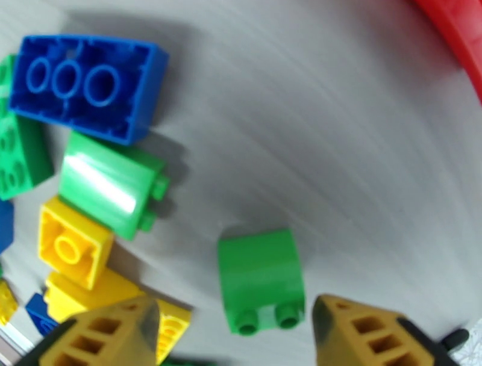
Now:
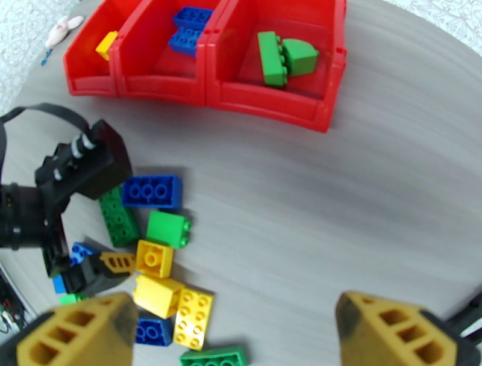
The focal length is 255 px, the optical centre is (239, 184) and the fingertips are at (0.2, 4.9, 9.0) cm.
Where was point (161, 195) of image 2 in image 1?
[102, 100]
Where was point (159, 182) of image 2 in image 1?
[104, 58]
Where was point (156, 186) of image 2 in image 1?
[91, 70]
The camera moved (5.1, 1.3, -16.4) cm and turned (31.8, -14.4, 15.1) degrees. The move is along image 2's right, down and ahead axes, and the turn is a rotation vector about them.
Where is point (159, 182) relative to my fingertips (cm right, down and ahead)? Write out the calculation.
Match in image 1: (104, 58)
Lens distortion: too large to triangulate
Depth ≈ 25.4 cm
Right of the camera ≈ -8.3 cm
Down from the camera ≈ -0.2 cm
Offset = (right, down, depth) - fingertips = (-8.3, -0.2, 25.4) - (0.2, 4.9, 9.0) = (-8.5, -5.1, 16.4) cm
Between the fingers? no
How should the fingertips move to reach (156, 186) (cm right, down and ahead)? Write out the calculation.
Match in image 1: (91, 70)
Lens distortion: too large to triangulate
Depth ≈ 25.5 cm
Right of the camera ≈ -8.7 cm
Down from the camera ≈ 0.3 cm
Offset = (right, down, depth) - fingertips = (-8.7, 0.3, 25.5) - (0.2, 4.9, 9.0) = (-8.9, -4.6, 16.5) cm
Between the fingers? no
